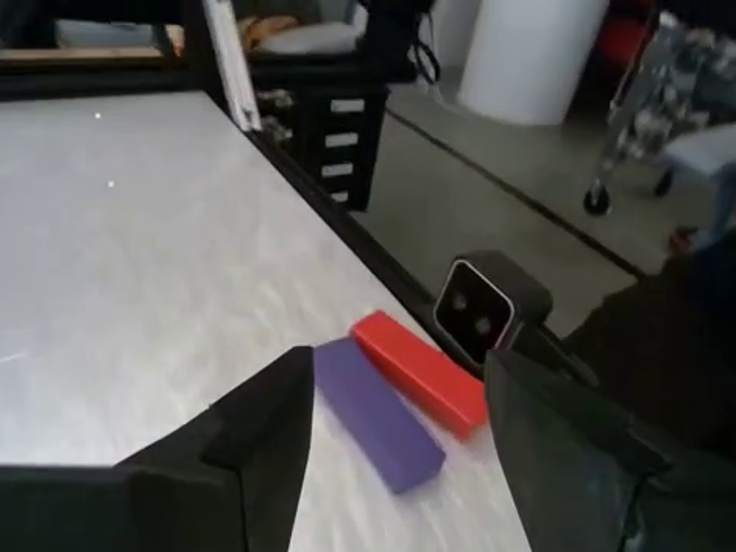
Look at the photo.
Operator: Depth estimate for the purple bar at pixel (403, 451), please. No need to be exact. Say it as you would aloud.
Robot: two hundred three millimetres
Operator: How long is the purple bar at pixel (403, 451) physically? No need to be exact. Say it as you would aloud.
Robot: seventy-seven millimetres
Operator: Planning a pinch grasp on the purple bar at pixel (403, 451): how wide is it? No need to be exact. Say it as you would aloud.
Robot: twenty-six millimetres
